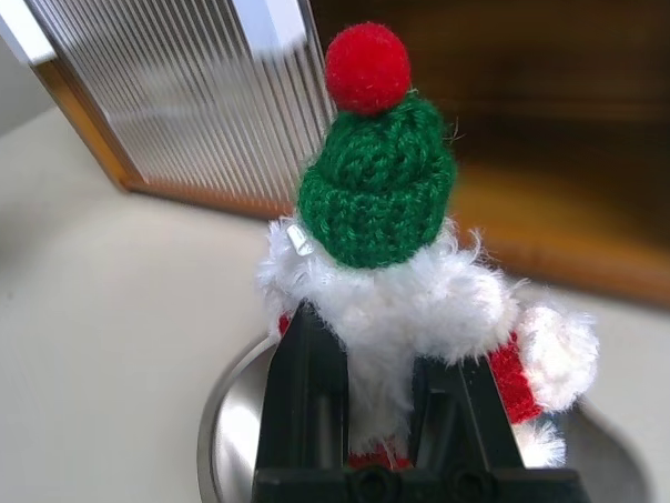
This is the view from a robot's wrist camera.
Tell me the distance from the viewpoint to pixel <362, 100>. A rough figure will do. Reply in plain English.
In this image, the depth of pixel <362, 100> is roughly 7 cm.
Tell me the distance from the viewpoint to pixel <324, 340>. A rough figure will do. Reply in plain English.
In this image, the depth of pixel <324, 340> is roughly 8 cm.
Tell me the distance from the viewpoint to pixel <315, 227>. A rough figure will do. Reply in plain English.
In this image, the depth of pixel <315, 227> is roughly 8 cm.
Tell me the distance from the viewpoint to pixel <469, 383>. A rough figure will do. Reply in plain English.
In this image, the depth of pixel <469, 383> is roughly 7 cm.
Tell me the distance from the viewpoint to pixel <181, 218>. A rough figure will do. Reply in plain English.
In this image, the depth of pixel <181, 218> is roughly 39 cm.
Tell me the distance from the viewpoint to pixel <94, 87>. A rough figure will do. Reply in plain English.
In this image, the depth of pixel <94, 87> is roughly 33 cm.
